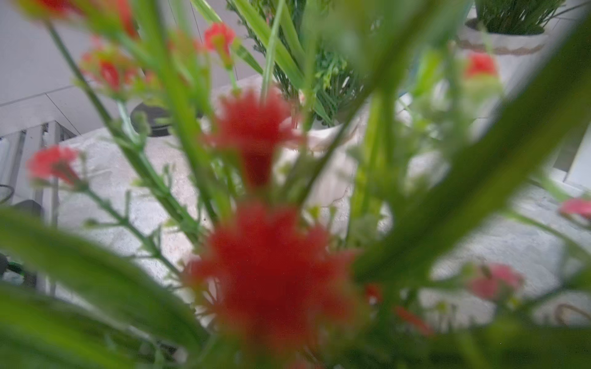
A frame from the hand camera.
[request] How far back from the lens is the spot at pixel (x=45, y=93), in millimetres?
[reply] Around 346 millimetres.
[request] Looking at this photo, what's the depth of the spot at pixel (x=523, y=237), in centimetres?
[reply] It's about 18.2 centimetres away.
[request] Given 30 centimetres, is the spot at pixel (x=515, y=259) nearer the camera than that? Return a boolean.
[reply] true
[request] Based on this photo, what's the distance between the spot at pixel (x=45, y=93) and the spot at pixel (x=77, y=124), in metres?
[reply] Somewhere around 0.055 metres.
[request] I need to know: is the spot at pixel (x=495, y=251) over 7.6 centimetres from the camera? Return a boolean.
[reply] true
